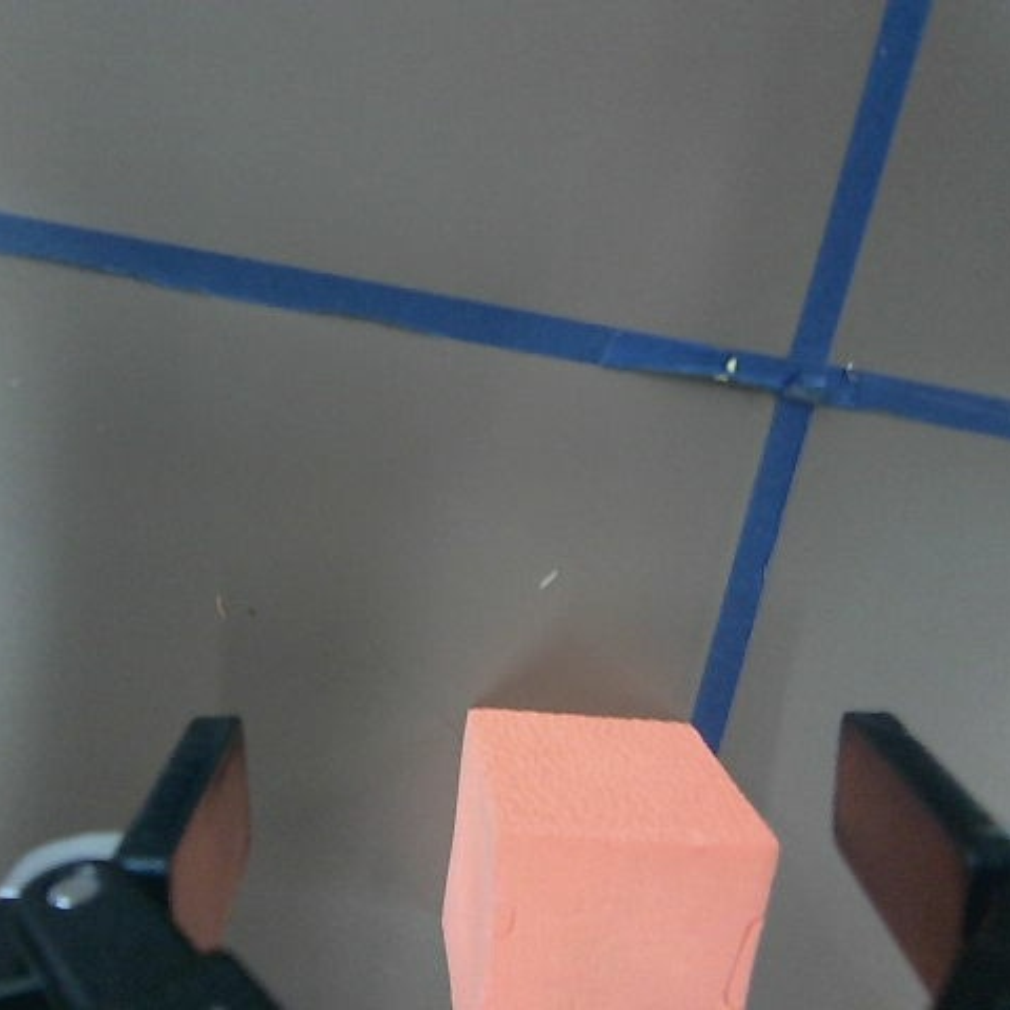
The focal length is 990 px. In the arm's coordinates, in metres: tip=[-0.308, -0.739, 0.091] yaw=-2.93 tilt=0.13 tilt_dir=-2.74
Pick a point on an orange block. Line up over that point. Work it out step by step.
Orange block: pixel (611, 878)
Spot straight below the gripper: (477, 592)
Error right in the picture ≈ 0.020 m
Error up in the picture ≈ -0.045 m
Picture right, in the arm's axes = (cos(yaw), sin(yaw)) = (cos(-2.93), sin(-2.93)) = (-0.978, -0.210)
Picture up, in the arm's axes = (-sin(yaw), cos(yaw)) = (0.210, -0.978)
Move = error right * picture right + error up * picture up = 0.020 * (-0.978, -0.210) + (-0.045) * (0.210, -0.978) = (-0.029, 0.040) m
Goal = tip + move = (-0.308, -0.739) + (-0.029, 0.040) = (-0.337, -0.699) m
Length of the move = sqrt((-0.029)^2 + 0.040^2) = 0.049 m
Lined up before the move (within 0.02 m)? 0.049 >= 0.02, so no
